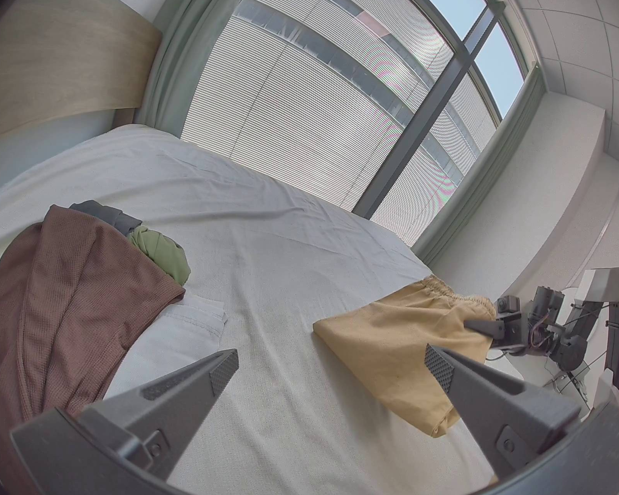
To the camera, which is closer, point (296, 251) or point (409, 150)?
point (296, 251)

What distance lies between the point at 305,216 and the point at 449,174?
157.8 cm

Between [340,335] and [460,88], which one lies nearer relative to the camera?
[340,335]

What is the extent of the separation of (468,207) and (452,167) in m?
0.44

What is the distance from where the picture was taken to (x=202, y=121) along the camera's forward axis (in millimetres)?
925

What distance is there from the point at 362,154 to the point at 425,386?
1.45 m

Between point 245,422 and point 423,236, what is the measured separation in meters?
1.93

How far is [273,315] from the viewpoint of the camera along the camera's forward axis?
1.122 ft

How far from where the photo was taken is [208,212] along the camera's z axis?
0.48 metres

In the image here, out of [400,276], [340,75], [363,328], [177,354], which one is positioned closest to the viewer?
[177,354]

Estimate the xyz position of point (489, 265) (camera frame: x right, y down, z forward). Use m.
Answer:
(1.728, 0.168, 1.474)

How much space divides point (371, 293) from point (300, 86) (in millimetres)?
1168

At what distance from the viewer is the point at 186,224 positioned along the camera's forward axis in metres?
0.41

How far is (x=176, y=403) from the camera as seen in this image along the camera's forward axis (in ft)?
0.15

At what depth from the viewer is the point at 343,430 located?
217mm

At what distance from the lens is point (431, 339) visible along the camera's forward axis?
21.6cm

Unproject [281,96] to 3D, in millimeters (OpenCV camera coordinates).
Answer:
(-173, -858, 978)

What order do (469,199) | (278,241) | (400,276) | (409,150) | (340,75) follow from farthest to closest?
(469,199), (409,150), (340,75), (400,276), (278,241)

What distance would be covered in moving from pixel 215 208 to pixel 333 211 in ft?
2.50

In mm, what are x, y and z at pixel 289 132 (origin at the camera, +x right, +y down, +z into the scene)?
(-131, -698, 1119)

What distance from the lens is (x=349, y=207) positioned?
1567 mm

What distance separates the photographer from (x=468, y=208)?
1.60 meters

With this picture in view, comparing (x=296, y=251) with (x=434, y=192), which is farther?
(x=434, y=192)
